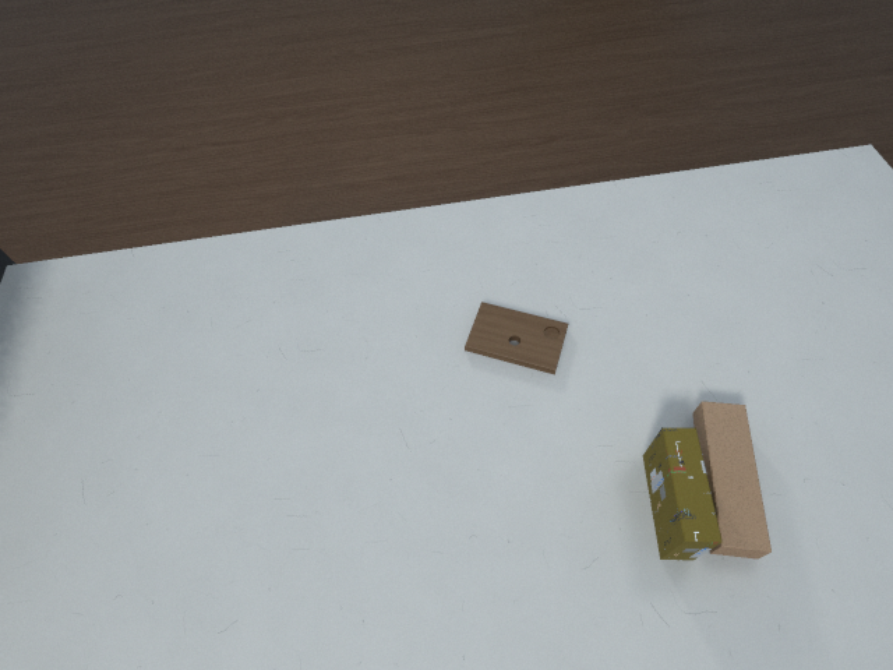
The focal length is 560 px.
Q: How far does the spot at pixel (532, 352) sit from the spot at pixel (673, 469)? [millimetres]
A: ~169 mm.
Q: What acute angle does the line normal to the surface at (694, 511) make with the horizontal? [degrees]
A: ~90 degrees.
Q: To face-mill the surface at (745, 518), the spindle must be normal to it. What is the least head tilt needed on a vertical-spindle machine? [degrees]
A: ~0 degrees.
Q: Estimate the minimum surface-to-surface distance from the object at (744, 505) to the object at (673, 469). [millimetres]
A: ~13 mm.
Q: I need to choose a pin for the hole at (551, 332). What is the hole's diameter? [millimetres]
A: ~16 mm.
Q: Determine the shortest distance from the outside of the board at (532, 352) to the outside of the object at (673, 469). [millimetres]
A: ~105 mm.
